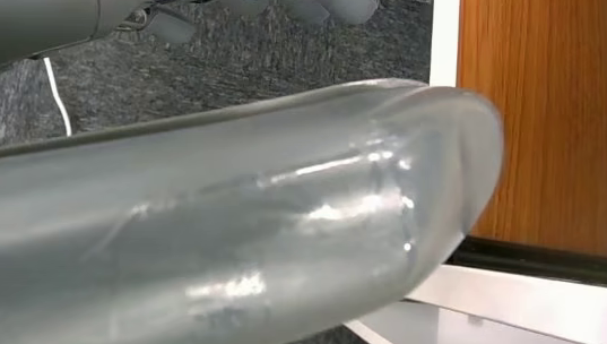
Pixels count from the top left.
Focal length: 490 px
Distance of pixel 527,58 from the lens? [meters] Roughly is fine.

0.23 meters

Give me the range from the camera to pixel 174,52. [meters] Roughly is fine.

0.83 meters

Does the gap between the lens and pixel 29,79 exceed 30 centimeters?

yep

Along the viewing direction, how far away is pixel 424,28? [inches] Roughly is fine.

43 inches

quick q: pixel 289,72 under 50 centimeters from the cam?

nope

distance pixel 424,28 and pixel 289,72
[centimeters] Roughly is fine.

35 centimeters

